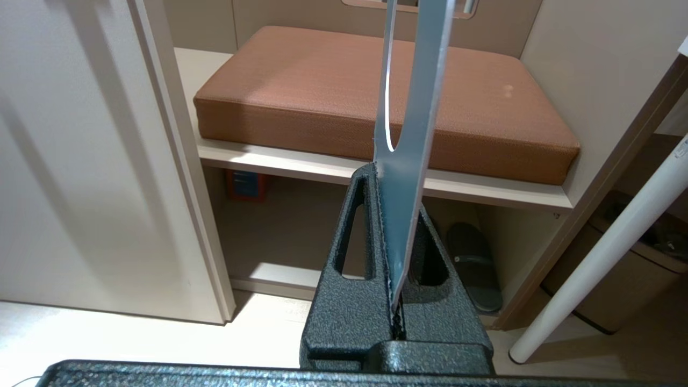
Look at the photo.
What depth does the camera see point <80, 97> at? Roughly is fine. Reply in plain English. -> 46 centimeters, roughly.
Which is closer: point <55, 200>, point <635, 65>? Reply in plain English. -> Closer: point <635, 65>
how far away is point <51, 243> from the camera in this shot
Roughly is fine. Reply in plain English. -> About 67 centimeters from the camera.
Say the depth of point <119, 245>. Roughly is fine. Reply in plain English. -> It's about 66 centimeters away.
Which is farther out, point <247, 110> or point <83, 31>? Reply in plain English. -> It would be point <247, 110>.
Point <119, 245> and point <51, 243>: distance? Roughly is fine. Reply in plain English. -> Close to 14 centimeters.
